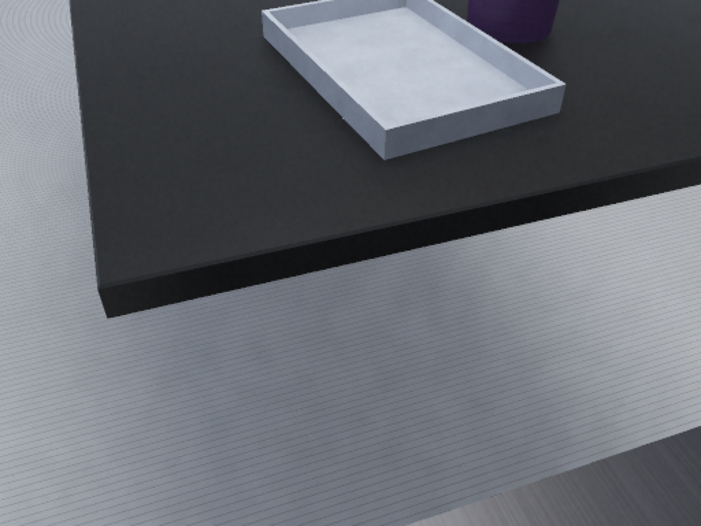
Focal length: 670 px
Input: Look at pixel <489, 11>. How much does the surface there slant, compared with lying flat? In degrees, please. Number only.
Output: 87
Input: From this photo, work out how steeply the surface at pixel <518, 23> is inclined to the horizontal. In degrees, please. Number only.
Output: 87
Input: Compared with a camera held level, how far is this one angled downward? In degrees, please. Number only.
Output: 41
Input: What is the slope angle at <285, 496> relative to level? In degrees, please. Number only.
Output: 0
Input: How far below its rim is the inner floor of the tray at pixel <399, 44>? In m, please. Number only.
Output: 0.021
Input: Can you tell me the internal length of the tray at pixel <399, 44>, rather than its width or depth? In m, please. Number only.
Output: 0.253
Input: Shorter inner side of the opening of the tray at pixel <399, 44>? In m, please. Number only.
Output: 0.163
